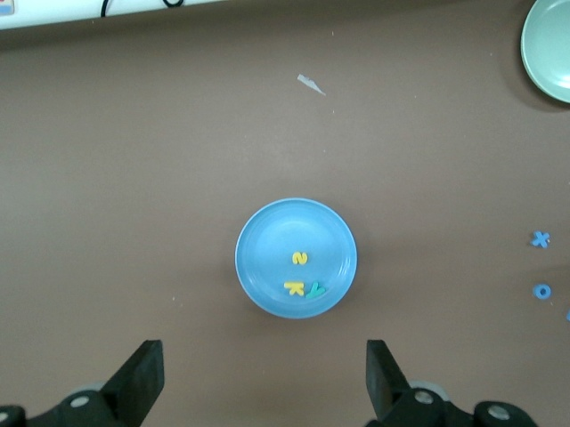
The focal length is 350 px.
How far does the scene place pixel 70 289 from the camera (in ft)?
1.967

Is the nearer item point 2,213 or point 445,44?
point 445,44

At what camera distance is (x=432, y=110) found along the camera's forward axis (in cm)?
56.5

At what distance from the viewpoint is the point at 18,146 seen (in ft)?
1.923

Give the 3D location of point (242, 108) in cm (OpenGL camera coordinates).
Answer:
(-7.5, 18.2, -57.2)

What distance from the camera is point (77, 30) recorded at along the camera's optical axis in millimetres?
571

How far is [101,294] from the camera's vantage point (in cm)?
59.9

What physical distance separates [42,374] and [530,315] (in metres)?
0.859

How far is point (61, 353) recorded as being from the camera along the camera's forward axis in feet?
1.992

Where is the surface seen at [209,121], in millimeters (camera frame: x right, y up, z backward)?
(-130, 160, -575)

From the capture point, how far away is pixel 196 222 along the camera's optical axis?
586mm

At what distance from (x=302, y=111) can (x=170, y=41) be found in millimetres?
248

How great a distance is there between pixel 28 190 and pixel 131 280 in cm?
23.5

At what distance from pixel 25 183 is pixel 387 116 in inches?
24.69

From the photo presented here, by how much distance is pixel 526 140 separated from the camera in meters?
0.564

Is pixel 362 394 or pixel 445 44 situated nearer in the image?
pixel 445 44

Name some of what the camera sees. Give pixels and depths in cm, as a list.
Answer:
- small pale scrap (312, 84): 56.7 cm
- blue plate (263, 250): 57.8 cm
- pale green plate (552, 44): 54.6 cm
